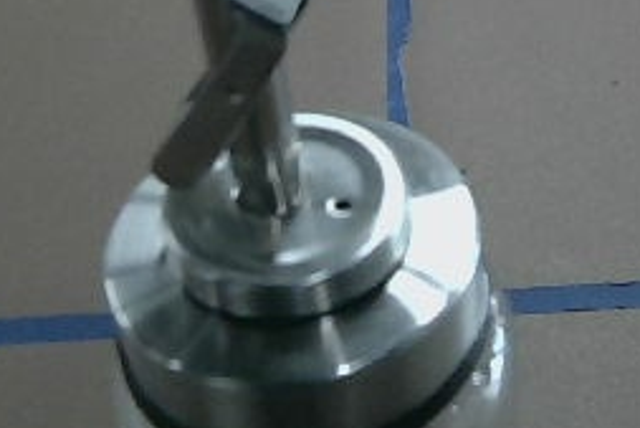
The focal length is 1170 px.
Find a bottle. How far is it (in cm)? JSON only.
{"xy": [314, 396], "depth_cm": 14.5}
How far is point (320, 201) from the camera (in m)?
0.154
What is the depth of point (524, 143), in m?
0.414
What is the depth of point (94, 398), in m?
0.335
